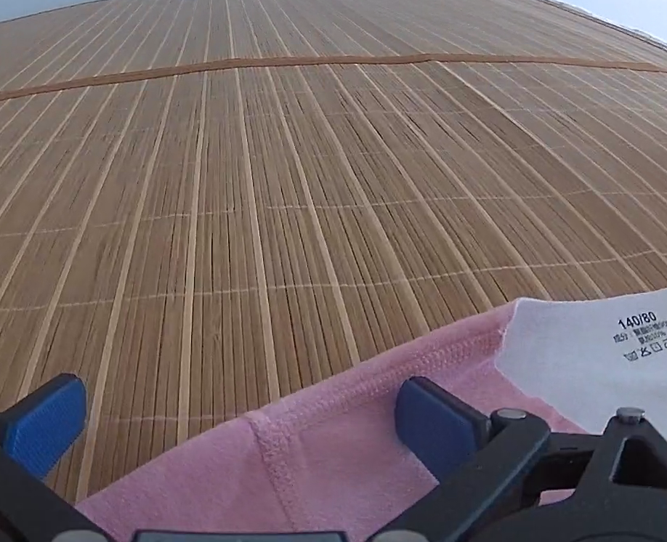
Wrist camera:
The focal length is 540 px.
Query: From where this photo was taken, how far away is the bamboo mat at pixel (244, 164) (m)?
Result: Looking through the camera, the bamboo mat at pixel (244, 164) is about 0.311 m away.
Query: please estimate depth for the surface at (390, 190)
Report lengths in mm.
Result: The estimated depth of the surface at (390, 190) from the camera is 289 mm.
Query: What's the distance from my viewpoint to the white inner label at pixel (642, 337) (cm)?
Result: The white inner label at pixel (642, 337) lies at roughly 18.9 cm from the camera.
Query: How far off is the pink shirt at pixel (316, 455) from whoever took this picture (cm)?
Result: The pink shirt at pixel (316, 455) appears at a camera distance of 13.9 cm.
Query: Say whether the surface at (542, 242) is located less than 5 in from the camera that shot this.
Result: nope
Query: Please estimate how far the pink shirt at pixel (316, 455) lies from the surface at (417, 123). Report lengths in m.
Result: The distance from the pink shirt at pixel (316, 455) to the surface at (417, 123) is 0.289 m.
